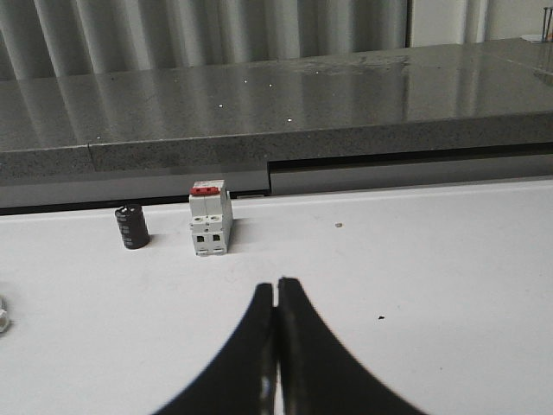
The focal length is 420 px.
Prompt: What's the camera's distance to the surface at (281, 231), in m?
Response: 0.512 m

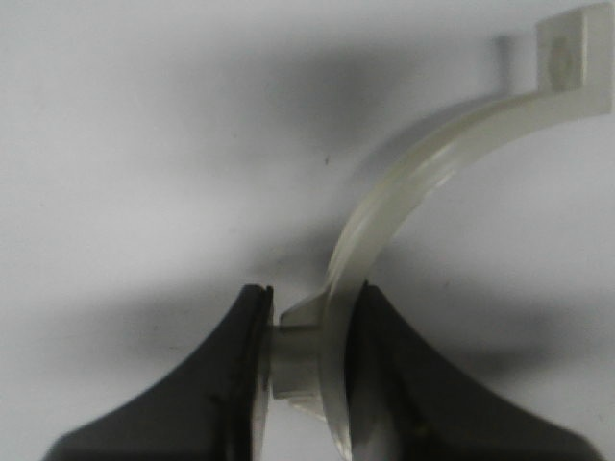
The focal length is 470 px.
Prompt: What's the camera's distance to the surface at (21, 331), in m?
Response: 0.140 m

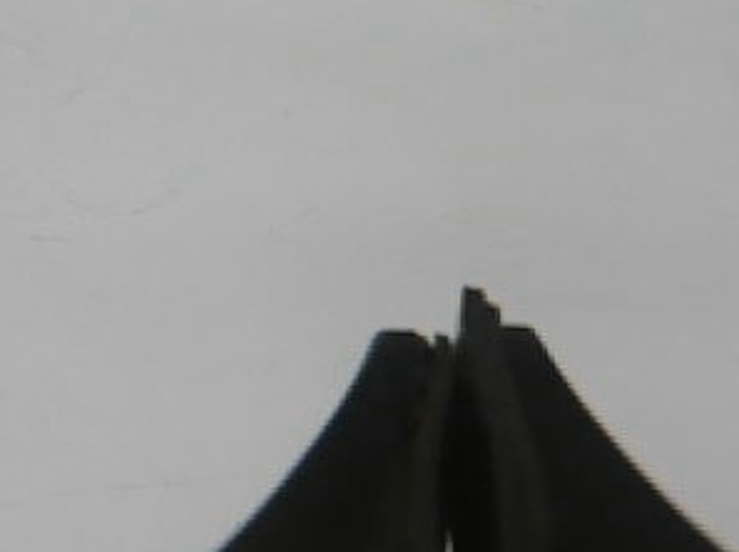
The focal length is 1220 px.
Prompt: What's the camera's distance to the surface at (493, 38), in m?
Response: 0.453 m

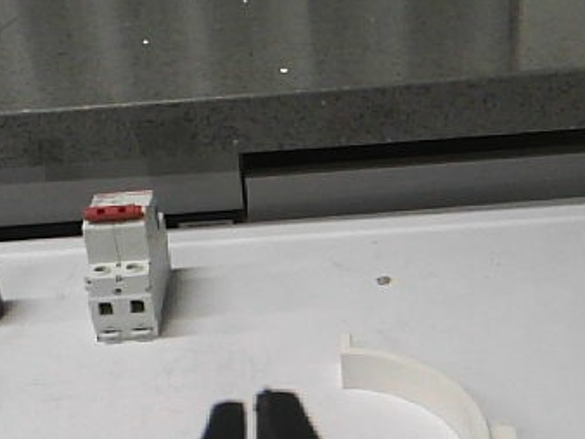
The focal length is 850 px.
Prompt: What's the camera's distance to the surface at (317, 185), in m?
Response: 0.592 m

